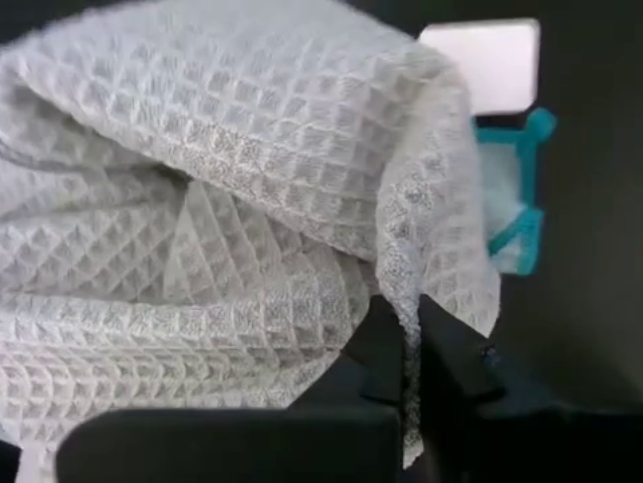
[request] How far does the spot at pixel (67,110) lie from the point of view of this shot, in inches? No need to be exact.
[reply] Approximately 5 inches.
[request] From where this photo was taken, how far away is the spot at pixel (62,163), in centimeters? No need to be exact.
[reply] Roughly 14 centimeters.
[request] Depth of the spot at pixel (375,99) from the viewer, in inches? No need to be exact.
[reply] Depth: 5 inches.
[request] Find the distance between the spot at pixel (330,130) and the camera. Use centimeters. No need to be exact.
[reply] Looks like 12 centimeters.
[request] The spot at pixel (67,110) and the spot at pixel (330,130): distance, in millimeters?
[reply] Estimated: 73 millimeters.
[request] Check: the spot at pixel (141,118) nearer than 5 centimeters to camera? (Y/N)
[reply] N
